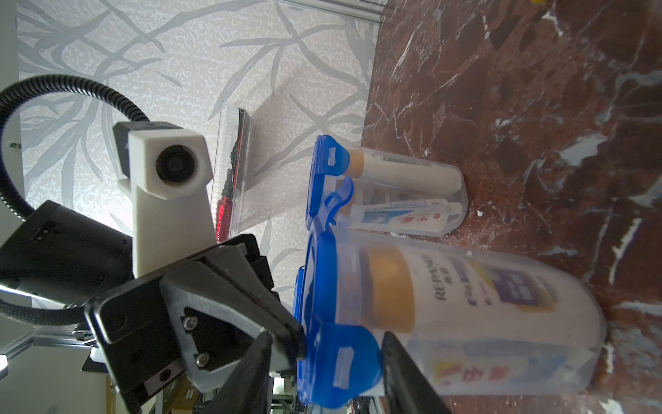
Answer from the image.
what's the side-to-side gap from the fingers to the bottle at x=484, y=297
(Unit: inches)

Right: 2.9 inches.

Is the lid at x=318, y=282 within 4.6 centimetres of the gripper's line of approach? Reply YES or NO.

YES.

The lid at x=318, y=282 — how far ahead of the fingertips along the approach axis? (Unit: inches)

Approximately 0.4 inches.

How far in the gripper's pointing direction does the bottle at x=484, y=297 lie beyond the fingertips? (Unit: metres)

Approximately 0.016 metres.

